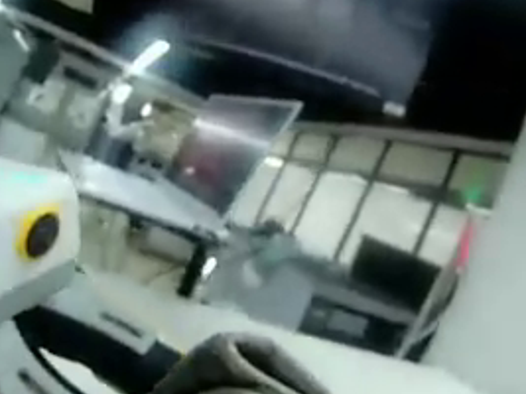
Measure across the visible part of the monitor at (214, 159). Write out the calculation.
Real size ≈ 21.9 cm
Opposite edges: (190, 193), (258, 99)
Size in pixels = √((258 − 190)² + (193 − 99)²) = 116 px
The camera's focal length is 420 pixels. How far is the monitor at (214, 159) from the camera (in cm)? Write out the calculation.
Depth = focal length × real size ÷ size in pixels = 420 × 21.9 ÷ 116 = 79.3 cm
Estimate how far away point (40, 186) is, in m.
0.158
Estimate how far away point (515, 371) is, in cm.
243.8
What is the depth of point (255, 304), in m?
2.522
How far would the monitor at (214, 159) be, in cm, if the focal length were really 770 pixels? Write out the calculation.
Depth = focal length × real size ÷ size in pixels = 770 × 21.9 ÷ 116 = 145.4 cm
